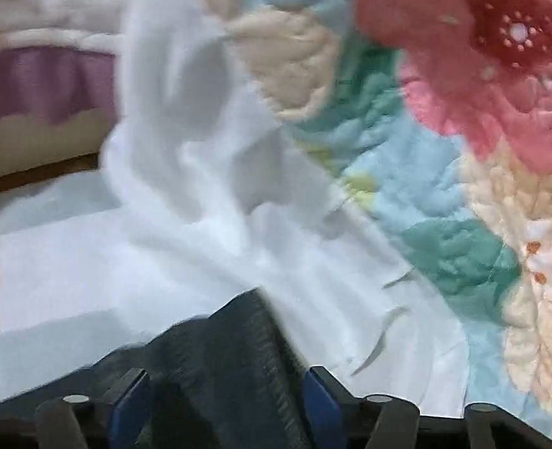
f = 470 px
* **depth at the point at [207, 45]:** 18.7 centimetres
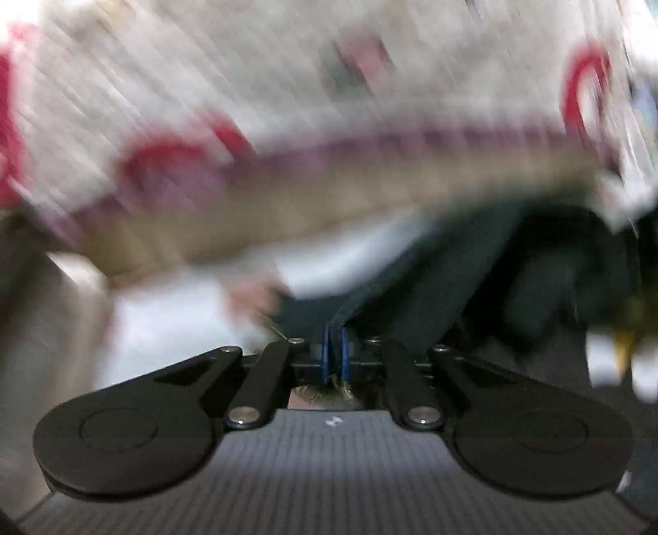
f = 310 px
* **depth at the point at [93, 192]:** 27.8 centimetres
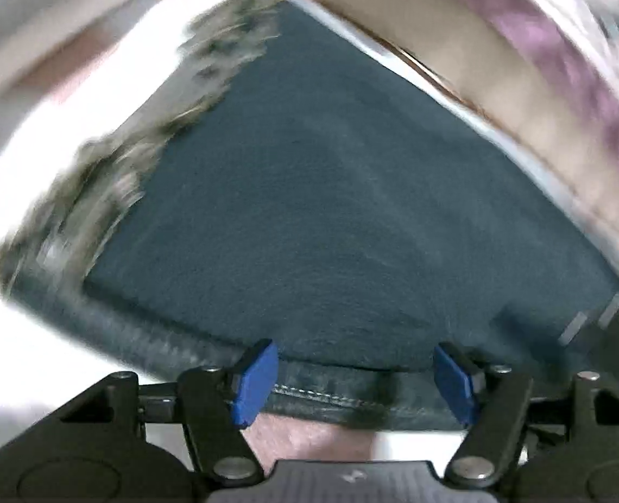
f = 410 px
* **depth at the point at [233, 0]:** 24.6 centimetres
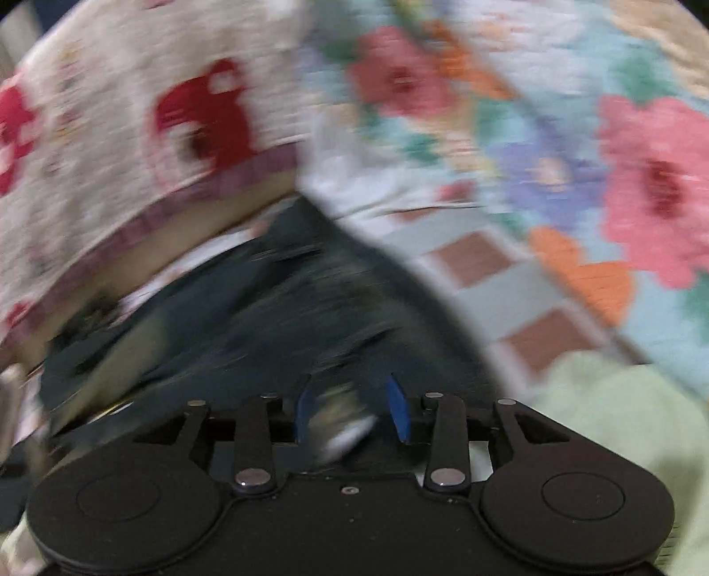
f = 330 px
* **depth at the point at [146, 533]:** 3.6 centimetres
